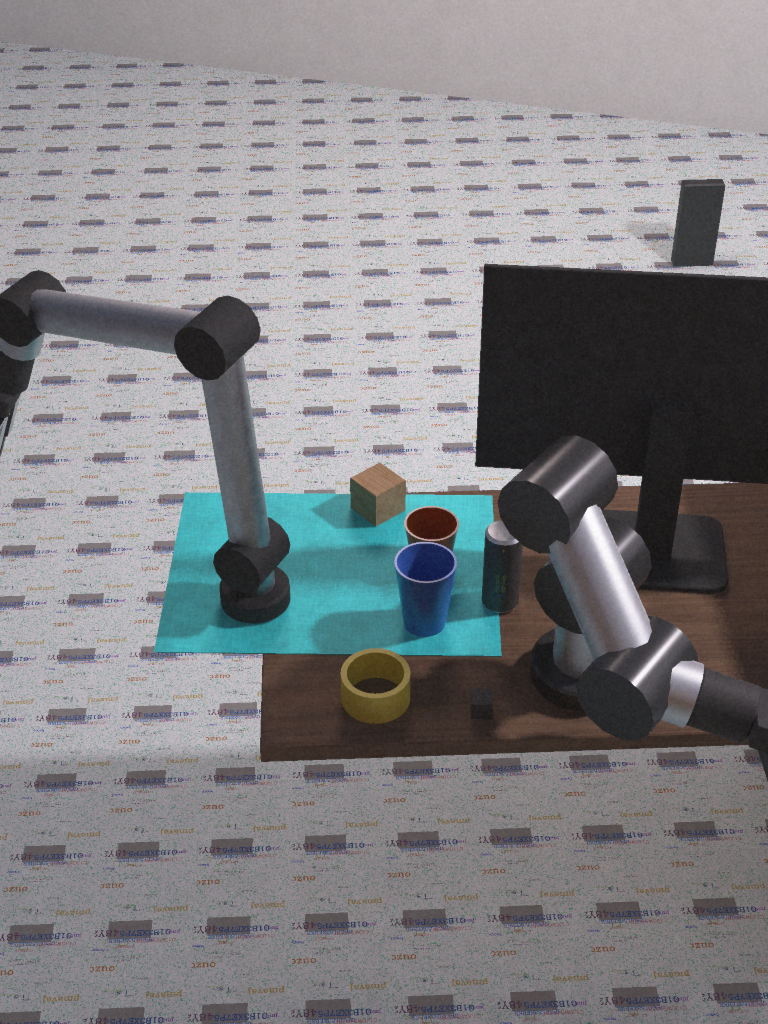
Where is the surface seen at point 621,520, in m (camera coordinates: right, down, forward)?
(0.362, 0.013, 2.268)

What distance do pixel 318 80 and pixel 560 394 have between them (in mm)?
3293

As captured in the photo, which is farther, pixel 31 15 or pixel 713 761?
pixel 31 15

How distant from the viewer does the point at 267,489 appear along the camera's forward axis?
3323 mm

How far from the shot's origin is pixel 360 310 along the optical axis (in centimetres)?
390.6

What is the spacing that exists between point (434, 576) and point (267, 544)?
23.9cm

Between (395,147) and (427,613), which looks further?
(395,147)

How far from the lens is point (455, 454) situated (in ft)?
11.223

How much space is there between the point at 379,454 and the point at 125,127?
192.0 centimetres

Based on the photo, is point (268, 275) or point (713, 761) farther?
point (268, 275)

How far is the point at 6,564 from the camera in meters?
3.129

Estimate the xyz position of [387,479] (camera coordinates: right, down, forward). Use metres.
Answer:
(0.005, -0.049, 2.263)

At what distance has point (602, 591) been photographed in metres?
1.809

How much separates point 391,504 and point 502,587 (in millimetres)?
266

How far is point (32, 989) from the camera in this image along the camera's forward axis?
2.345 m

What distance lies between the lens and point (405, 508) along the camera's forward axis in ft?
7.537

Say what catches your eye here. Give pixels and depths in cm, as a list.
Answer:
- monitor [632,391]: 204.3 cm
- cup [425,586]: 200.8 cm

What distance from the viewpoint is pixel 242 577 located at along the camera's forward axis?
6.752ft
